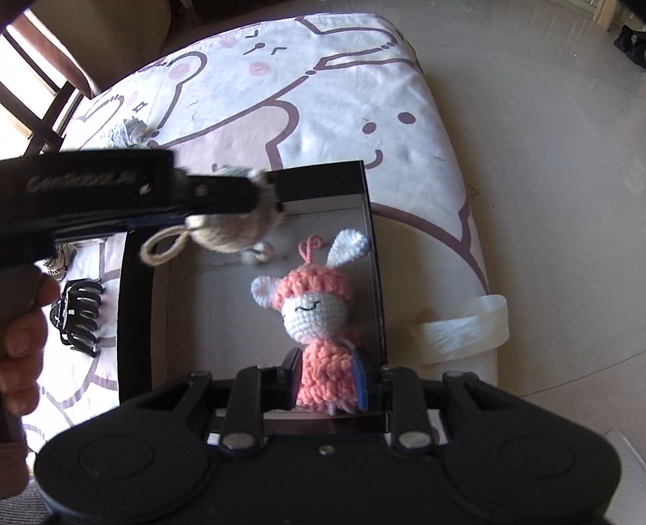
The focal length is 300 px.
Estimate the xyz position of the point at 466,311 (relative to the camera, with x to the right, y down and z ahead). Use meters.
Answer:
(0.111, 0.025, 0.225)

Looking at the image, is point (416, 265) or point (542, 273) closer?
point (416, 265)

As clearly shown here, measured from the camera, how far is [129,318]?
201mm

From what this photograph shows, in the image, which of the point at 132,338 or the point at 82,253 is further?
the point at 82,253

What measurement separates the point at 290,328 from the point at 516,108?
656 mm

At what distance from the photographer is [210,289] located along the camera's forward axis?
0.26m

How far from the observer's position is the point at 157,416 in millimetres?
58

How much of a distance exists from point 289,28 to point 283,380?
52.7cm

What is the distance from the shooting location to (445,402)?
8.1cm

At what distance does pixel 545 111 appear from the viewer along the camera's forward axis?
47.0 centimetres

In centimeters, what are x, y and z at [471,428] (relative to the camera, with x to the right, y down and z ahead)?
(3.2, 3.3, 5.6)

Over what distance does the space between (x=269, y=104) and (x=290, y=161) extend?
0.340 ft

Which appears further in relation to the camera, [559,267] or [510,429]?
[559,267]

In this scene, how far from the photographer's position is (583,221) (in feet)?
1.30

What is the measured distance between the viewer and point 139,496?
0.111 ft

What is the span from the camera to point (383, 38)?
336 millimetres

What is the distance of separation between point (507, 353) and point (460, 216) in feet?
0.77

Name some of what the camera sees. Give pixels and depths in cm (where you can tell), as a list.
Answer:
- shallow black box [373,258]
- crochet bunny [313,306]: 18.3 cm
- pale bedspread [342,93]: 30.5 cm
